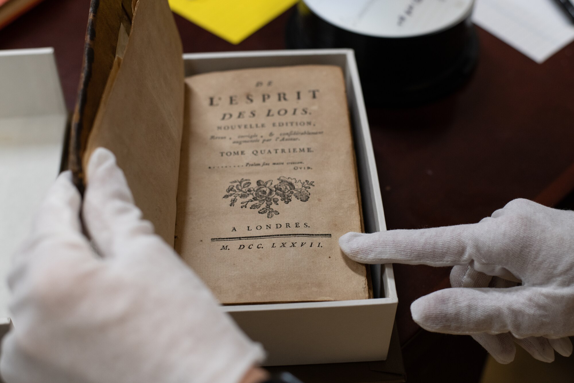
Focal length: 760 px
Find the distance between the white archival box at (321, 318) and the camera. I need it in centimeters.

About 38.8 centimetres from the camera.

